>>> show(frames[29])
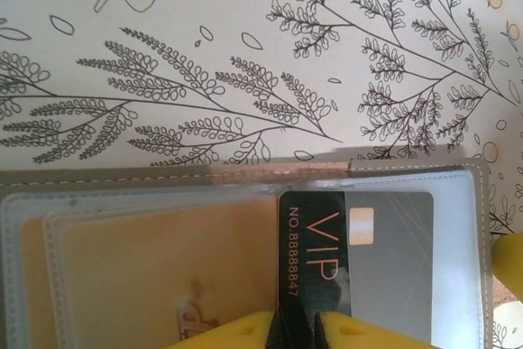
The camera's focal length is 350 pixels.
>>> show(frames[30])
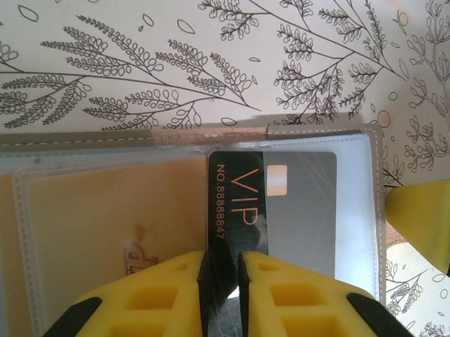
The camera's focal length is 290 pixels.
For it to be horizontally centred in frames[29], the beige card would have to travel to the right.
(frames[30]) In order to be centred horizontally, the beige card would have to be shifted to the right.
